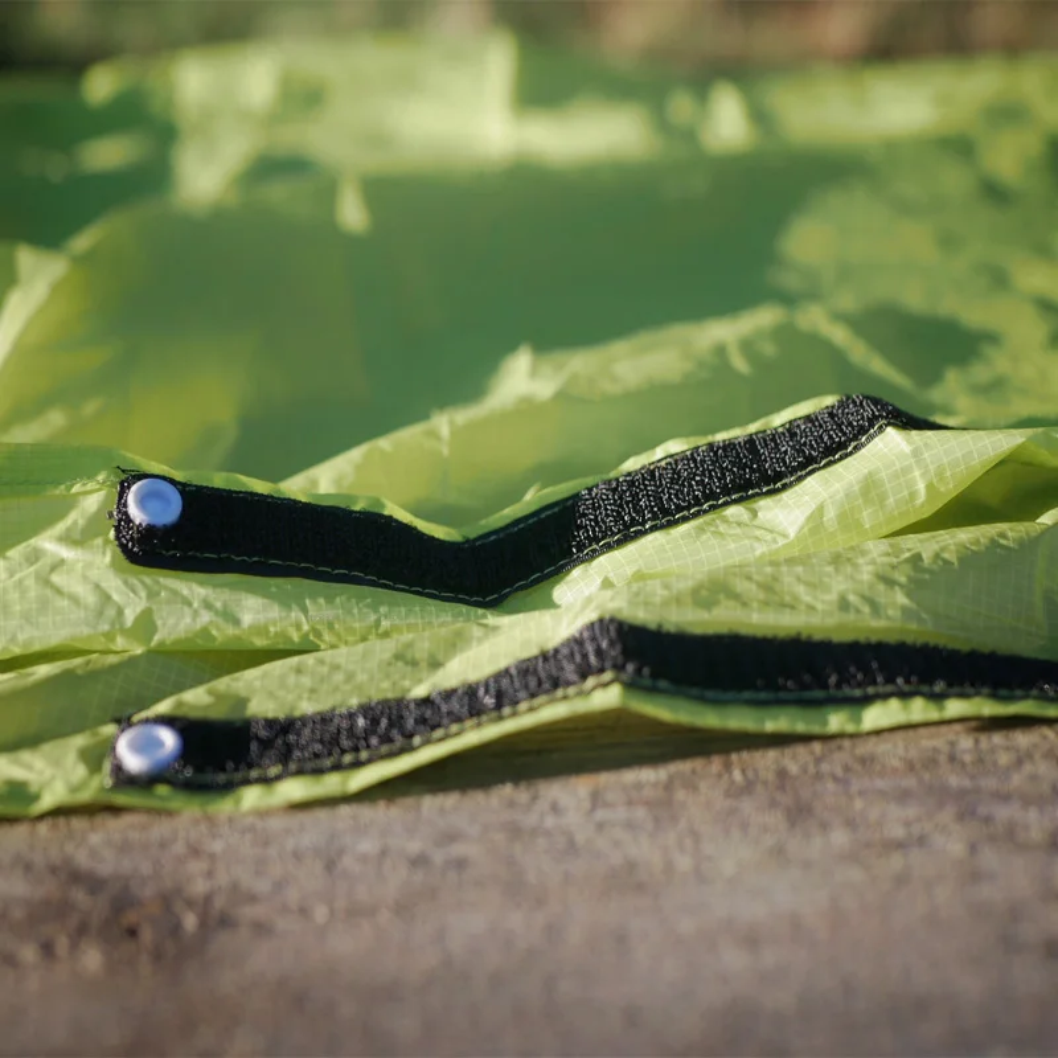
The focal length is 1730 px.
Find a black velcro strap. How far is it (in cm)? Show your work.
Position in the image: (499, 549)
Edge pixels: (135, 562), (935, 423)
Apparent span = sqrt((935 - 135)^2 + (562 - 423)^2) = 812 px
Physical span ≈ 15.8 cm
Depth = focal length * physical span / apparent span = 1730 * 15.8 / 812 = 33.7 cm
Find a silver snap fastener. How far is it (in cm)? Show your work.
Position in the image: (147, 749)
Edge pixels: (117, 757), (183, 739)
Apparent span = sqrt((183 - 117)^2 + (757 - 739)^2) = 68 px
Physical span ≈ 1.2 cm
Depth = focal length * physical span / apparent span = 1730 * 1.2 / 68 = 30.5 cm
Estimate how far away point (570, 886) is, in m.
0.281
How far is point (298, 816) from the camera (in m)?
0.297
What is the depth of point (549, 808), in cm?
29.9
